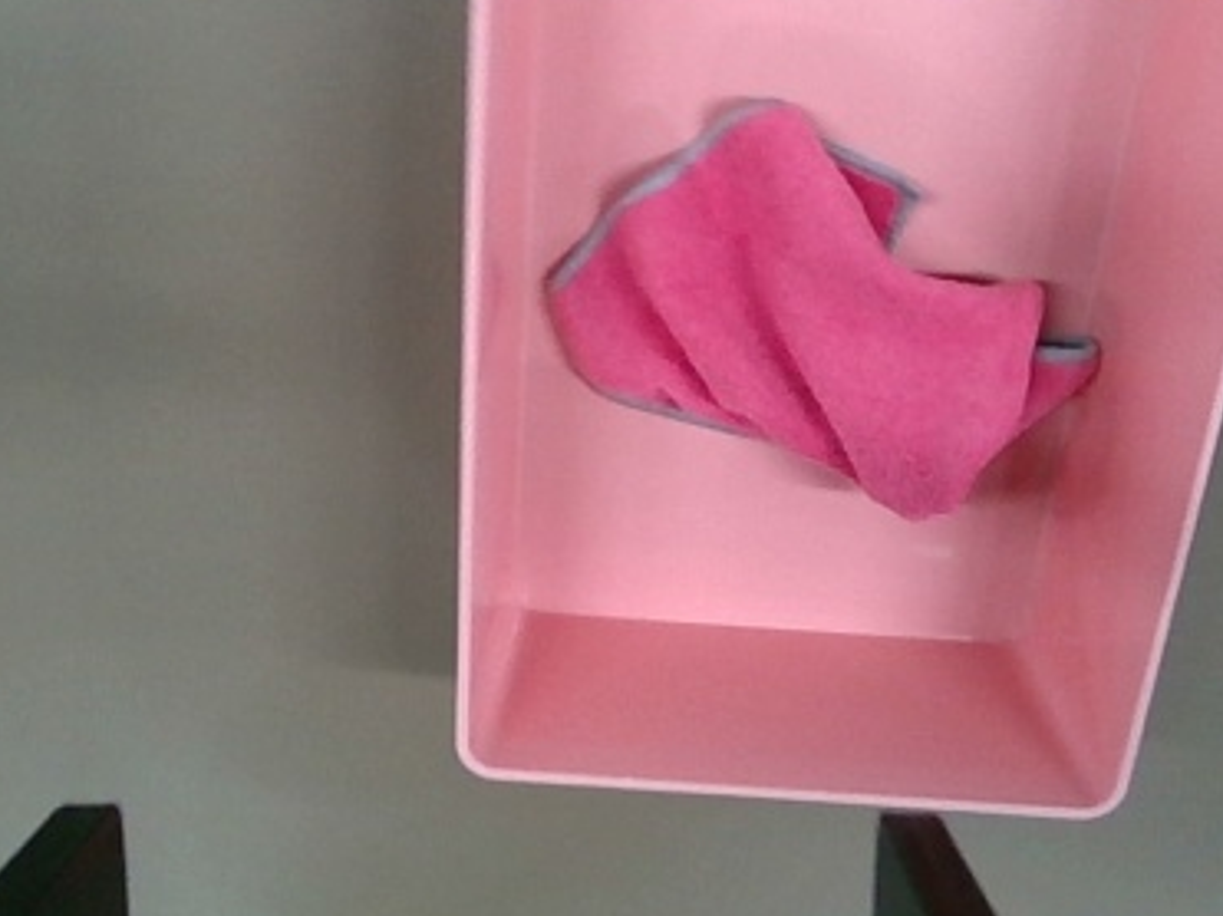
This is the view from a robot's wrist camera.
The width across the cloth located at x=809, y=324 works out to 10.9cm.
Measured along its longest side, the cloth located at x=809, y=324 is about 16.5cm.
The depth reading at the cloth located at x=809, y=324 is 46.0cm.
